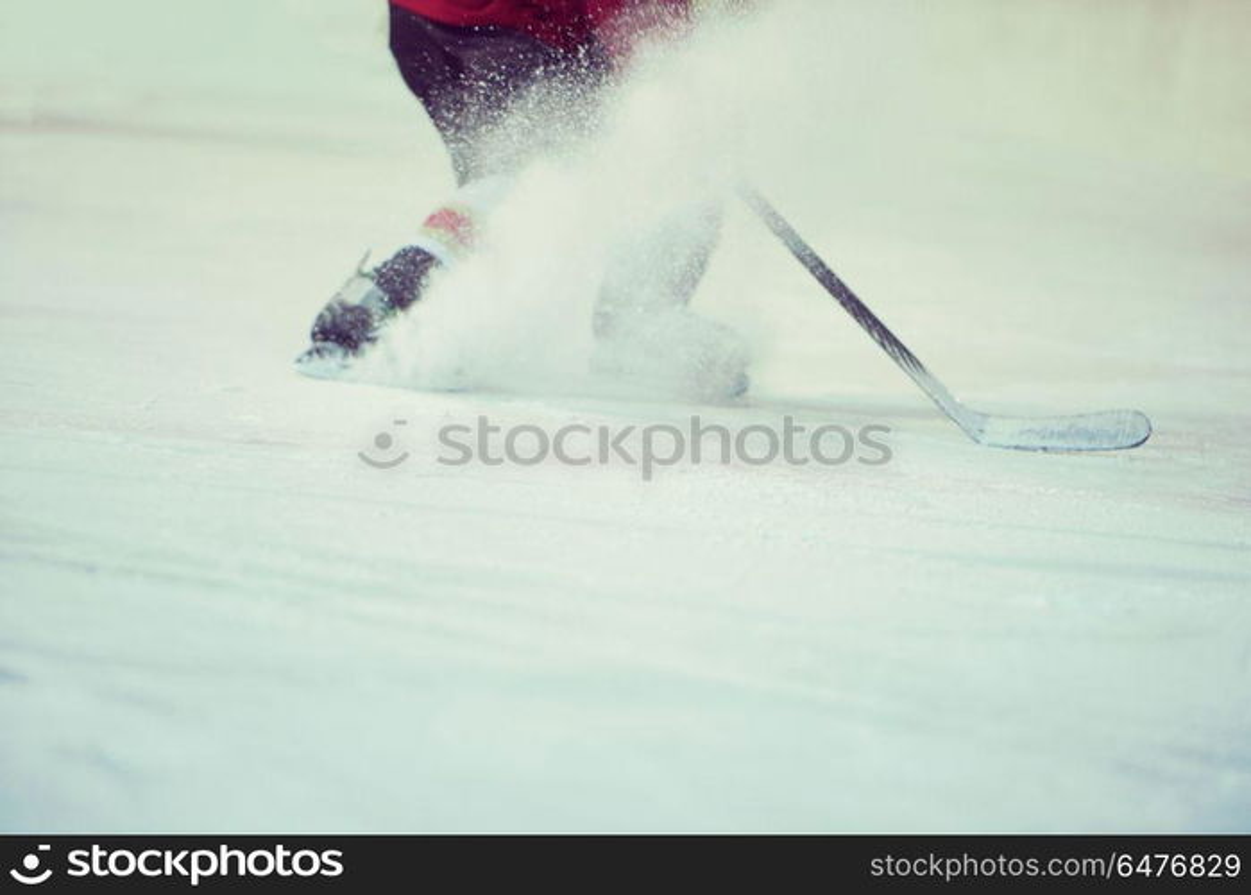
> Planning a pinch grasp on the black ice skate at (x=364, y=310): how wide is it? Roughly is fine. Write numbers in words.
Ten centimetres.
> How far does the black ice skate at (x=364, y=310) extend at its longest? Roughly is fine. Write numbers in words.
Thirty centimetres.
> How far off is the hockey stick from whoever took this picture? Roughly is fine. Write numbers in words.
Three hundred eighty-two centimetres.
